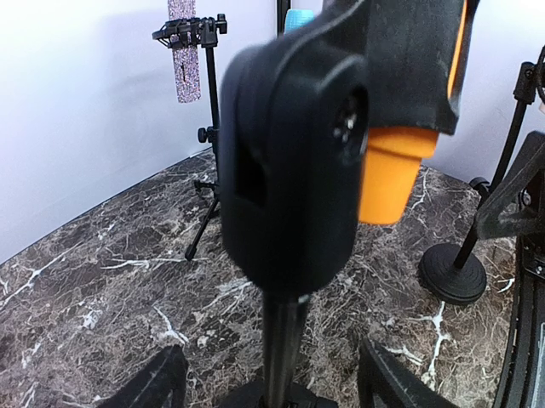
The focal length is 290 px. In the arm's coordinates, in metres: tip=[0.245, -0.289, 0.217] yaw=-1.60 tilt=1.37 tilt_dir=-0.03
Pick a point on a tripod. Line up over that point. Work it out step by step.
Tripod: pixel (196, 31)
Spot straight below the gripper: (272, 359)
Offset right in the image ≈ -0.098 m
Offset up in the image ≈ 0.378 m
Image right, in the arm's axes = (cos(yaw), sin(yaw)) = (cos(-1.60), sin(-1.60)) = (-0.029, -1.000)
Image up, in the arm's axes = (-sin(yaw), cos(yaw)) = (1.000, -0.029)
Move = offset right × image right + offset up × image up = -0.098 × (-0.029, -1.000) + 0.378 × (1.000, -0.029) = (0.381, 0.087) m
Target = tip + move = (0.245, -0.289) + (0.381, 0.087) = (0.626, -0.202) m
Distance to move = √(0.381² + 0.087²) = 0.391 m
Lined up before moving (within 0.02 m)? 0.391 ≥ 0.02, so no
